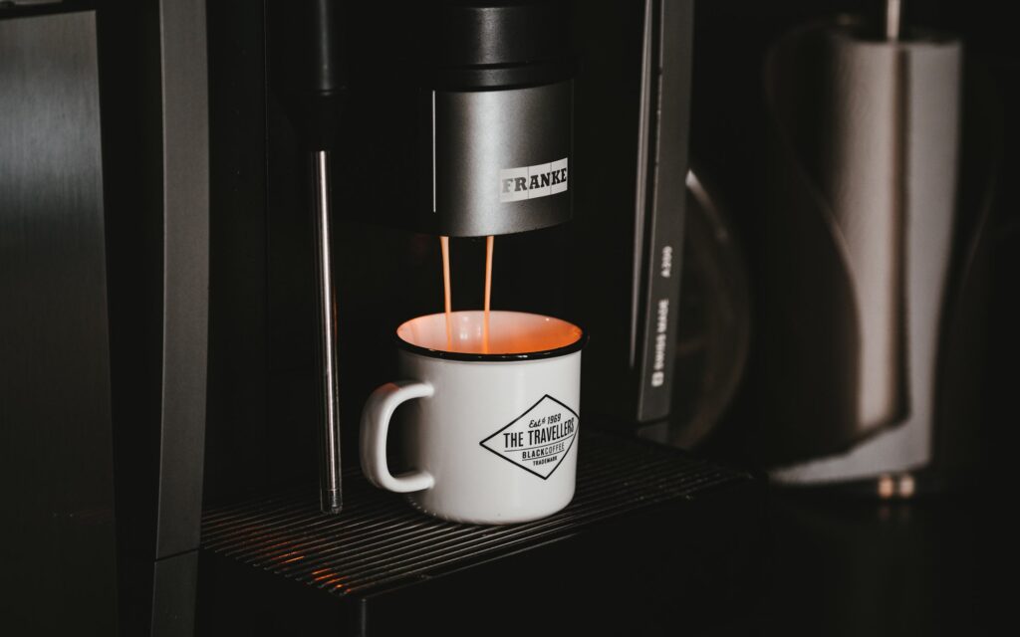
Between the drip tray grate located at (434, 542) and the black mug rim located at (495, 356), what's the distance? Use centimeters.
Approximately 8.6 centimeters.
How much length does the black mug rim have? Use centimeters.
Approximately 8.5 centimeters.
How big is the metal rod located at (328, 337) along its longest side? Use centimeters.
Approximately 15.9 centimeters.
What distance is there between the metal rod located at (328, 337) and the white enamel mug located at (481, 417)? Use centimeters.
Approximately 7.7 centimeters.
